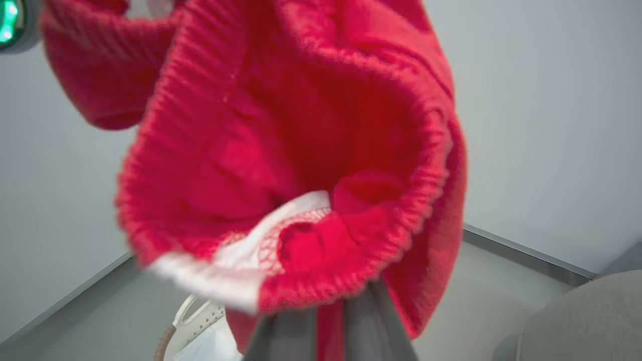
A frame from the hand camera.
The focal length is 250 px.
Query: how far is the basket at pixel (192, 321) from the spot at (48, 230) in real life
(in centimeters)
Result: 29.0 centimeters
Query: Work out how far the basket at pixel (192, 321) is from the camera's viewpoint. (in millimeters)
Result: 384 millimeters
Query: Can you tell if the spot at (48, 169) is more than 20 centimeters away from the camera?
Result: yes
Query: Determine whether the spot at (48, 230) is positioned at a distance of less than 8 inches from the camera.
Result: no
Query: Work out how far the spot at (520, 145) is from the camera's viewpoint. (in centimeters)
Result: 46.0 centimeters
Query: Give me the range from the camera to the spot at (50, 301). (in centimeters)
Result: 42.2 centimeters
